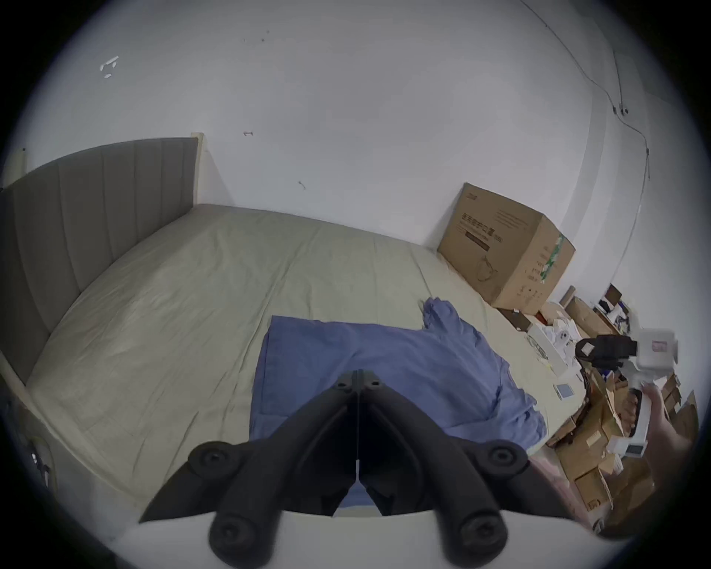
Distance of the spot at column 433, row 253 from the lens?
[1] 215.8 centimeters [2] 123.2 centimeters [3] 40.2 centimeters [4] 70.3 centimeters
2

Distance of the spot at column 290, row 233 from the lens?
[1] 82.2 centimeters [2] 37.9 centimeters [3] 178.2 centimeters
1

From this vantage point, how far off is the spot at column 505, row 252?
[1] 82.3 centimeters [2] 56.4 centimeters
1

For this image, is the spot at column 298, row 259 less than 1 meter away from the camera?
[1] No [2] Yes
2

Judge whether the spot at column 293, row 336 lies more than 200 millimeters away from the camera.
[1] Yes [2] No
1

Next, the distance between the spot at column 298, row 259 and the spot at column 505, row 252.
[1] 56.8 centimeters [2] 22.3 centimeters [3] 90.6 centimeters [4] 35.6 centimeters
3

